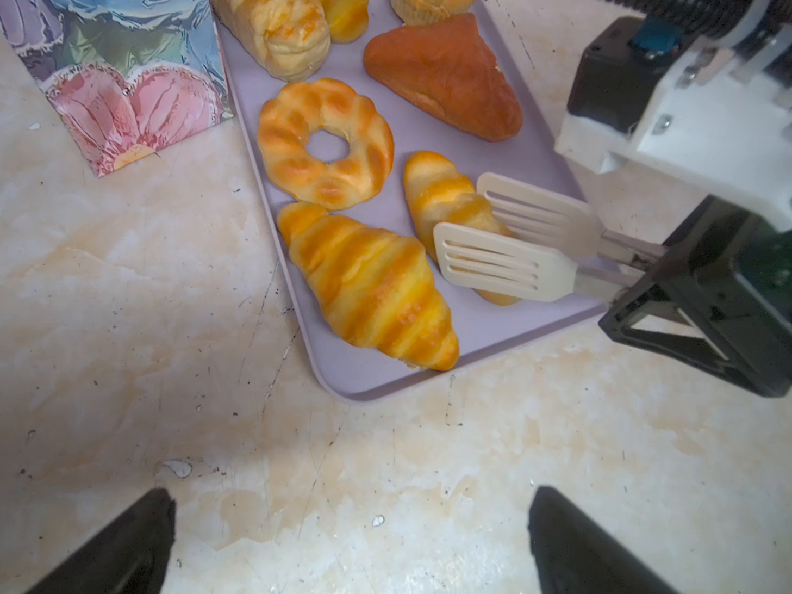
Q1. left or right for the half-hidden roll at x=437, y=192
A1. right

Q2. Question for the scene: gripper goes 10 centimetres ahead in its facing direction — is the half-hidden roll at x=437, y=192 still beyond it? Return a boolean.
A2. true

